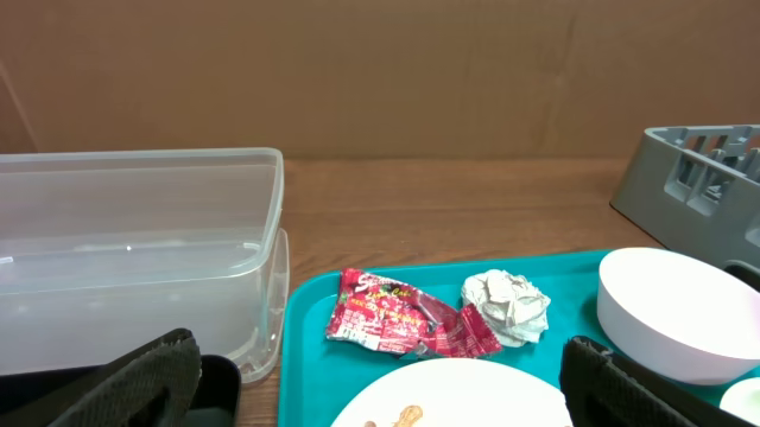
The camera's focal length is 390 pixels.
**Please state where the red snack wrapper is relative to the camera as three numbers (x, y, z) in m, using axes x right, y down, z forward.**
(0.006, 0.082, 0.303)

